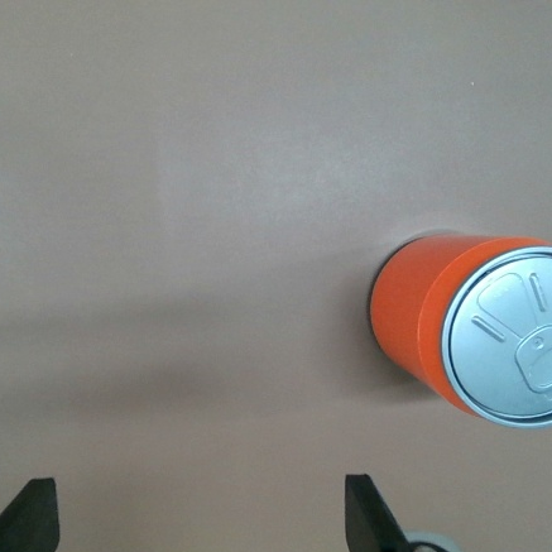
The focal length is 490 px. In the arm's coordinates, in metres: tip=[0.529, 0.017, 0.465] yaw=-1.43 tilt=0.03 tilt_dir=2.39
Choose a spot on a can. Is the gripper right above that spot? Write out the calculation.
Can: pixel (510, 322)
Going straight down, the gripper lands at: (231, 301)
Gap right in the image ≈ 0.253 m
Gap up in the image ≈ 0.006 m, after correcting for the viewing angle (in raw pixels, the point is below the landing spot)
Image right, in the arm's axes = (cos(yaw), sin(yaw)) = (cos(-1.43), sin(-1.43)) = (0.140, -0.990)
Image up, in the arm's axes = (-sin(yaw), cos(yaw)) = (0.990, 0.140)
Move = gap right × image right + gap up × image up = 0.253 × (0.140, -0.990) + 0.006 × (0.990, 0.140) = (0.041, -0.250) m
Target = tip + move = (0.529, 0.017) + (0.041, -0.250) = (0.570, -0.233) m
Length of the move = √(0.041² + (-0.250)²) = 0.253 m
Lined up (within 0.02 m)? 0.253 ≥ 0.02, so no
